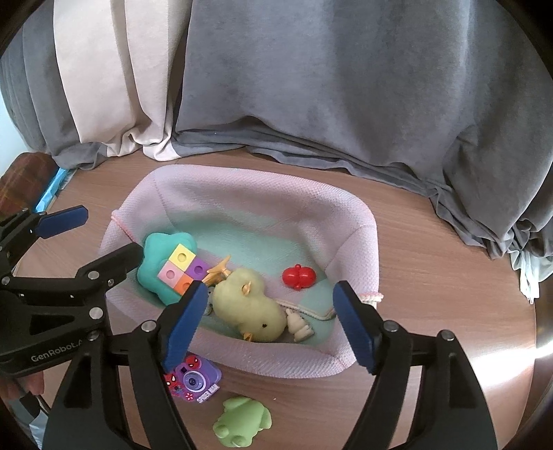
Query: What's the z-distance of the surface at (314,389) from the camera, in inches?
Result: 6.7
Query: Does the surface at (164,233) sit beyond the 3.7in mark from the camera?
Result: Yep
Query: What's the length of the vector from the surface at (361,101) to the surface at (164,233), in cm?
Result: 30.6
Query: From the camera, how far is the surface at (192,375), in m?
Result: 0.159
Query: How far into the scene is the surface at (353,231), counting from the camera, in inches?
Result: 6.2
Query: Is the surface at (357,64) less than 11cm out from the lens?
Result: Nope
